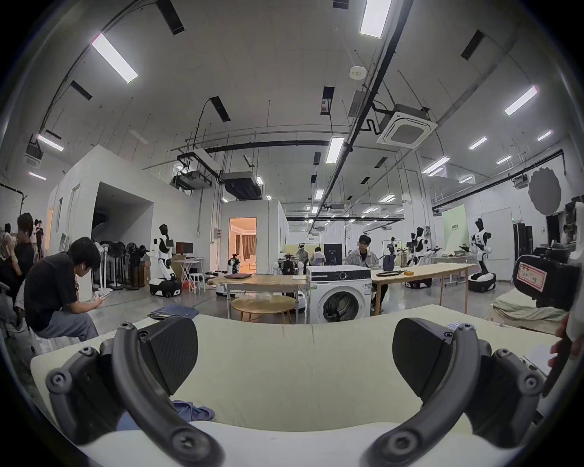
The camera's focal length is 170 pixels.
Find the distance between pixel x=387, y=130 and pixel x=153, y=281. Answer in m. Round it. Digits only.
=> 5.67
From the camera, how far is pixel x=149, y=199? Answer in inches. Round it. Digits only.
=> 145
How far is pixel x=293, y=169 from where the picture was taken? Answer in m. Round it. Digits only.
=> 8.39
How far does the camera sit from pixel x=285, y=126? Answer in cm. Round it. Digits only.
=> 525
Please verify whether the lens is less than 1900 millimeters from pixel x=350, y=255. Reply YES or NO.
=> NO
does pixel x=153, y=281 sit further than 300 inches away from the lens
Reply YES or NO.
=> NO
